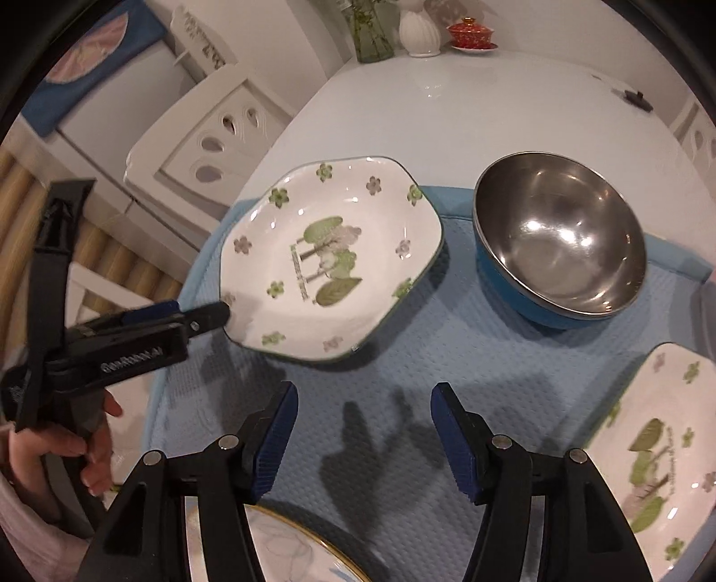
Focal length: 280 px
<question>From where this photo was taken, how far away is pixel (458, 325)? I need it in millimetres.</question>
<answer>Somewhere near 177 millimetres.</answer>
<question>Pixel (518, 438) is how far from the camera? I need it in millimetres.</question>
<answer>Depth: 137 millimetres.</answer>
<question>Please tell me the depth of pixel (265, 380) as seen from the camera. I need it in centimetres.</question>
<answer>20.7 centimetres or so.</answer>
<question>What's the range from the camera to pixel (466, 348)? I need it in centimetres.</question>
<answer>About 17.0 centimetres.</answer>
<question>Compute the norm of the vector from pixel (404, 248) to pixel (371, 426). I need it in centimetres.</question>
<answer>They're about 12.8 centimetres apart.</answer>
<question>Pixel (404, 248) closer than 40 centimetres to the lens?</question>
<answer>yep</answer>
